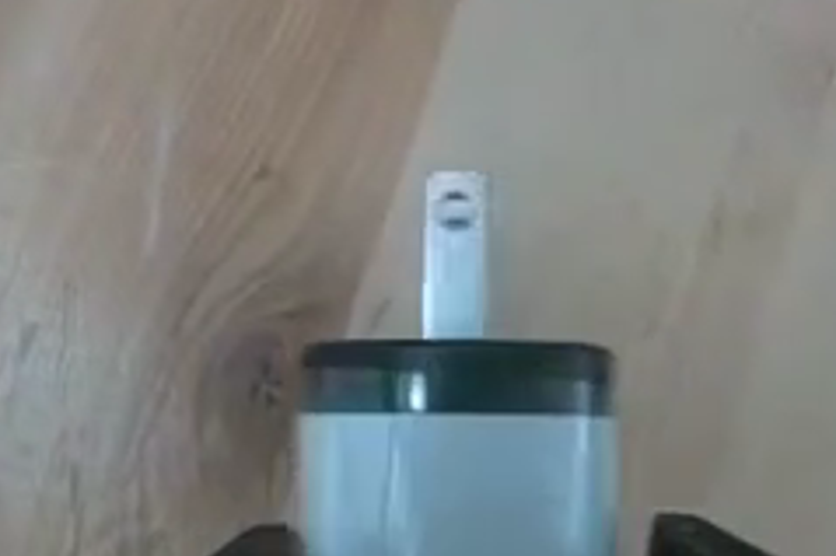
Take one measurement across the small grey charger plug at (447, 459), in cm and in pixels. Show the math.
True size ~ 2.8 cm
Edge pixels: (299, 459), (617, 459)
Size in the image = 617 - 299 = 318 px
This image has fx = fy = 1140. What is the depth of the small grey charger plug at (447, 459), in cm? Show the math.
Depth = focal length * true size / size in the image = 1140 * 2.8 / 318 = 10.0 cm
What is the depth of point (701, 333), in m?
0.13
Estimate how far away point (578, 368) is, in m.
0.10
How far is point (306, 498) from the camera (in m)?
0.10
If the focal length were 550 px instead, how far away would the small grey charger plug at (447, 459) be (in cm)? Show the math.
Depth = focal length * true size / size in the image = 550 * 2.8 / 318 = 4.8 cm
